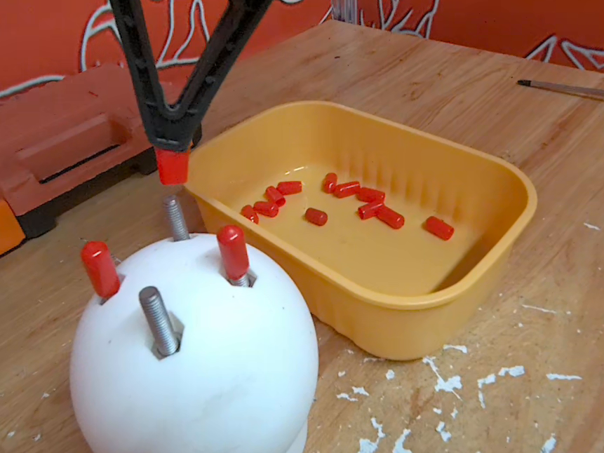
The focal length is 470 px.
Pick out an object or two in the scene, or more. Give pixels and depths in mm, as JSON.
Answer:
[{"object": "orange tool case", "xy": [20, 162], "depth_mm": 418}]

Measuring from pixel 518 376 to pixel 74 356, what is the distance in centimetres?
24.6

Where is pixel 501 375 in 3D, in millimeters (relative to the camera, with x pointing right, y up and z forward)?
(120, -85, 286)

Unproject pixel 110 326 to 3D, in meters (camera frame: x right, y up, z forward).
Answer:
(-0.078, -0.038, 0.191)

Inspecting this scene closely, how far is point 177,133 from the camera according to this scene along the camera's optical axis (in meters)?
0.196

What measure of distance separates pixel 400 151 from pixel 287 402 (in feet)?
0.827

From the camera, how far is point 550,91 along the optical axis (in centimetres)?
57.1

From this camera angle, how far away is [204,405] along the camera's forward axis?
180 millimetres

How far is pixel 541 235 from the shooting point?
37.9 cm

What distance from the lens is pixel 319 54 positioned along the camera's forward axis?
723mm

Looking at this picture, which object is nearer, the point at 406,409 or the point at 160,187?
the point at 406,409

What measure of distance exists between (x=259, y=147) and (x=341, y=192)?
8.3 cm

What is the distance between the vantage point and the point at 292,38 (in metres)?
0.793

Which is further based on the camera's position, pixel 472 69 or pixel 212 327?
pixel 472 69

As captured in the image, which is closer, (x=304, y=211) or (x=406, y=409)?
(x=406, y=409)

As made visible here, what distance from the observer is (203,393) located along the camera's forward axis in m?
0.180

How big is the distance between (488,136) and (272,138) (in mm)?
233

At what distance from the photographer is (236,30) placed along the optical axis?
0.582ft
